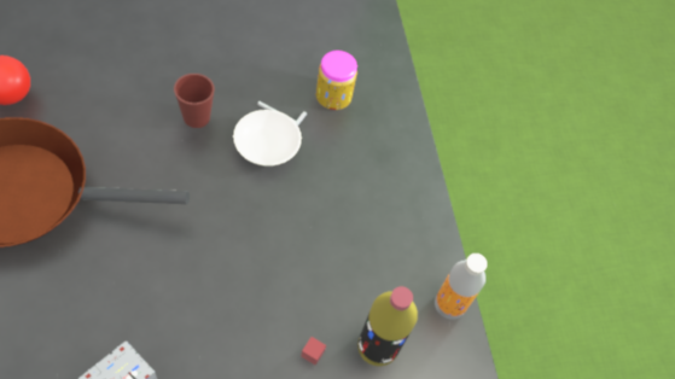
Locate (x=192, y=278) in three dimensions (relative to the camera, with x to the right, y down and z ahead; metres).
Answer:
(-0.231, 0.142, 1.209)

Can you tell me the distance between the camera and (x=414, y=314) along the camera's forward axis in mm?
1053

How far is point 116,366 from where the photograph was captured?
1.050 metres

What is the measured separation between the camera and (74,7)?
4.805ft

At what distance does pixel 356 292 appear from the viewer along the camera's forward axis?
1.227 m

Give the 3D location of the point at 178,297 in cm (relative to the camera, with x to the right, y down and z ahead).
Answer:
(-25.0, 17.1, 119.0)

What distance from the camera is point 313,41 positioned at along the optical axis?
1.493 meters

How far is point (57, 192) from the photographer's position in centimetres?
125.6

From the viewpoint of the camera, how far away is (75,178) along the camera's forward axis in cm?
126.1

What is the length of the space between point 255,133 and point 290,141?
66 millimetres

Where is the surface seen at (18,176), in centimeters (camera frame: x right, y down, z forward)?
(-52.4, -2.1, 126.3)

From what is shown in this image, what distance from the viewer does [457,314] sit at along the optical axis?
1.202m

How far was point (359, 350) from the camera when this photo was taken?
1.172m
